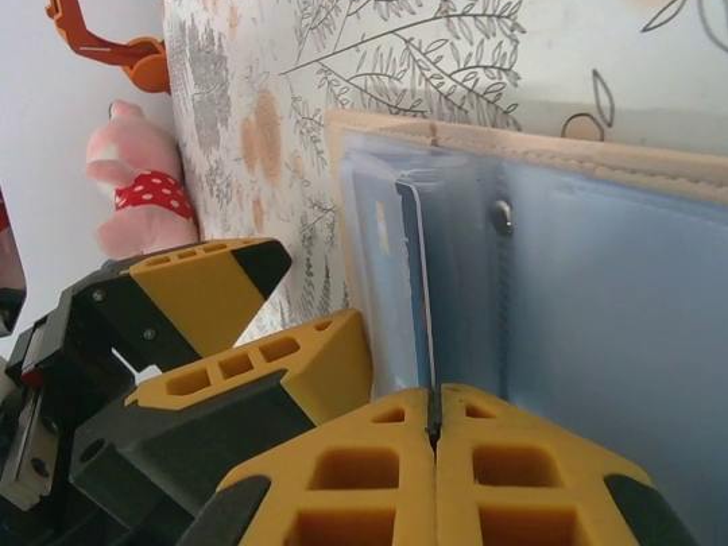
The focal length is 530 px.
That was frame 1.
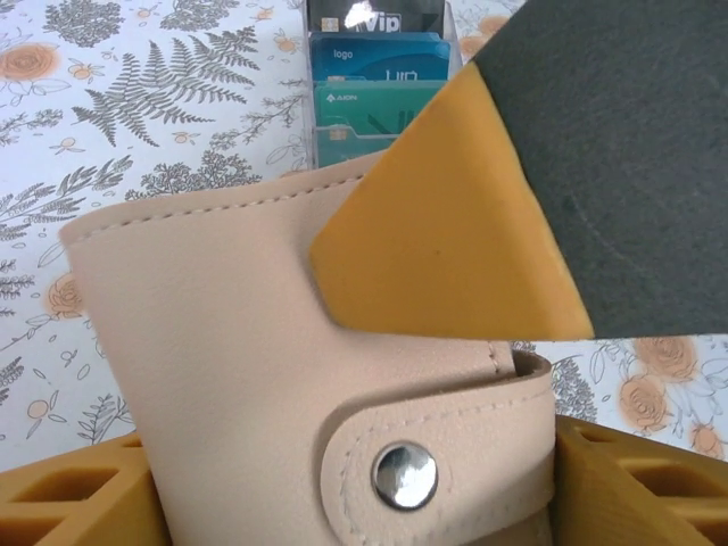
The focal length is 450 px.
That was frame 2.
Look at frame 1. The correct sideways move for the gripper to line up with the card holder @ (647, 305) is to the right.
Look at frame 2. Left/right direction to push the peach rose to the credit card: left.
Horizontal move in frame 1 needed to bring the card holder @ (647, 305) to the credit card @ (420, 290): left.
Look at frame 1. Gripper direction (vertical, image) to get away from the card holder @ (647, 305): down.
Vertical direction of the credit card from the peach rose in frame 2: up
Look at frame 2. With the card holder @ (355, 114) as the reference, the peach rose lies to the right in the picture.
